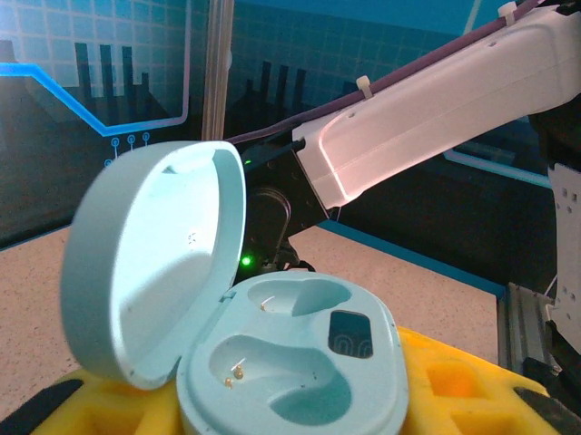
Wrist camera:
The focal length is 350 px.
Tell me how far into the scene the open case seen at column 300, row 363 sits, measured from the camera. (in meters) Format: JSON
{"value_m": 0.064}

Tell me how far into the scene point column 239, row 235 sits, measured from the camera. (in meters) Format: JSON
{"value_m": 0.096}

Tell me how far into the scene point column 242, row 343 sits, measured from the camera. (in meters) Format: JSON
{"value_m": 0.068}

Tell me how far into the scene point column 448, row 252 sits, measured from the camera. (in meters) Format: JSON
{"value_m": 0.714}

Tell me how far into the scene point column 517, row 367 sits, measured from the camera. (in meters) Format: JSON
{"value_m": 0.484}

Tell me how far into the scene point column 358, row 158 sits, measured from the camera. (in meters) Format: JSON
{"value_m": 0.231}

